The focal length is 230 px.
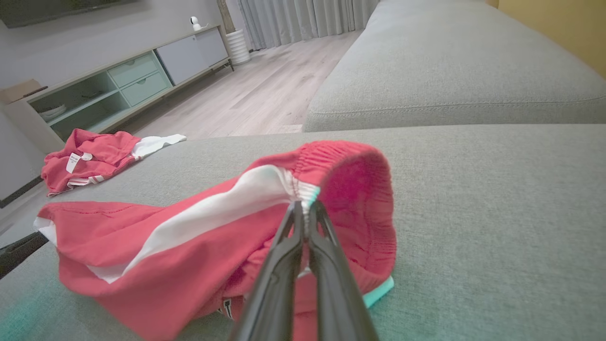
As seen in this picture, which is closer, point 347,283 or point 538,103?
point 347,283

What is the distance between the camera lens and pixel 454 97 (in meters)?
0.399

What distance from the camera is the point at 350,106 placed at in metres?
0.475

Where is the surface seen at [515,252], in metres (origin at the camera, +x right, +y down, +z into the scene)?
(0.133, 0.039, 0.142)

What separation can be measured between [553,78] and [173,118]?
2192mm

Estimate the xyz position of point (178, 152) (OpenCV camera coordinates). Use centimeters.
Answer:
(-22.4, -6.7, 41.5)

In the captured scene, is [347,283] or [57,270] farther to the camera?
[57,270]

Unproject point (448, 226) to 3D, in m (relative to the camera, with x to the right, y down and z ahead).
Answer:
(0.104, 0.027, 0.167)

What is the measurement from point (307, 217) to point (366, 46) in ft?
2.588

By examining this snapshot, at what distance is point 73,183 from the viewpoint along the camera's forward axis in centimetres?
39.7

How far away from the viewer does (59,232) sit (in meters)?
0.190

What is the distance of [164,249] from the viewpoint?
129mm

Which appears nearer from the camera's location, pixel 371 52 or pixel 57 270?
pixel 57 270

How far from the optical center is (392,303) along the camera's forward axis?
138 mm

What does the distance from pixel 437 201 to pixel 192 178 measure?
0.287 metres

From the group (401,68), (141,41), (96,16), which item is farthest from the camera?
(141,41)

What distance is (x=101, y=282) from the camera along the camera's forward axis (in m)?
0.164

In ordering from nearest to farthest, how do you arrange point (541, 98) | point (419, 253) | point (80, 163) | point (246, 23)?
point (419, 253) < point (541, 98) < point (80, 163) < point (246, 23)

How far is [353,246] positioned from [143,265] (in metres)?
0.124

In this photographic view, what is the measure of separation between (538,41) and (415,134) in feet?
1.625

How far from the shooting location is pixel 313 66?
210.2 centimetres

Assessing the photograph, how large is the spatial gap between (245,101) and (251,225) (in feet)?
6.112

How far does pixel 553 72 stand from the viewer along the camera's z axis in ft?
1.217
